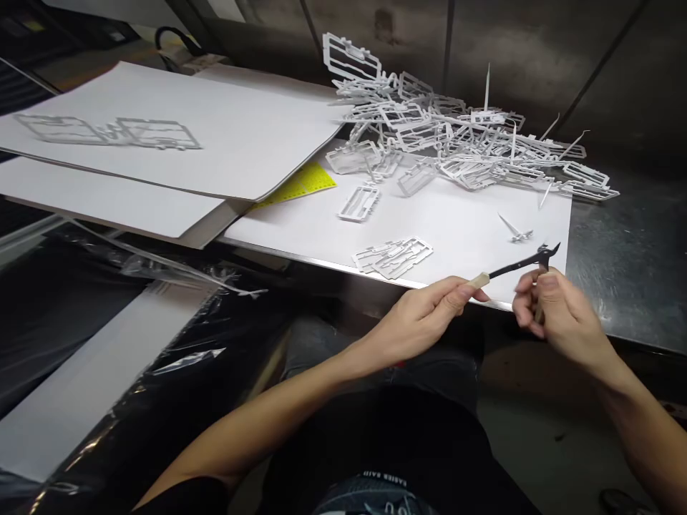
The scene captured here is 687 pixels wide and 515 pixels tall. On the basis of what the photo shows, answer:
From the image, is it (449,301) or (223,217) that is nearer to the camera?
(449,301)

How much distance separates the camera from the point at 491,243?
286 mm

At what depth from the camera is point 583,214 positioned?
0.268 m

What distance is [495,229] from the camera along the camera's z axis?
0.975ft

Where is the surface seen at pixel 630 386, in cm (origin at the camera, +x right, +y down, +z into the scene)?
(22.9, 14.7, 11.6)

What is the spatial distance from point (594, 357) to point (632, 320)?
18.1 cm

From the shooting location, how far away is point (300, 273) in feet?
4.164

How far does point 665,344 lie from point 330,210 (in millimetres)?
534

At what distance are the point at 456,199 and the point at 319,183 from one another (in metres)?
0.234

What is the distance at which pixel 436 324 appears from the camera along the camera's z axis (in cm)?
18.1

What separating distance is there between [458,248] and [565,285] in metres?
0.161

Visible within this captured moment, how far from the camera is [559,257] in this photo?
251 millimetres

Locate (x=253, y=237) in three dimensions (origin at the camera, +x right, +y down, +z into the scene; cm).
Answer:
(-11.7, -3.7, 40.2)

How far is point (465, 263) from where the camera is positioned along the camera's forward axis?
28.6cm

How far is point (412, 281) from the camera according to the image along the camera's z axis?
11.75 inches

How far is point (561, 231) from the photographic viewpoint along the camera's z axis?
0.864 feet

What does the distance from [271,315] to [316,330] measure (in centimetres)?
11.2

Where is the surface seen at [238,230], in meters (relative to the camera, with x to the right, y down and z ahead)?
(-0.139, -0.052, 0.417)

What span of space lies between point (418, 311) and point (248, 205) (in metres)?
0.354
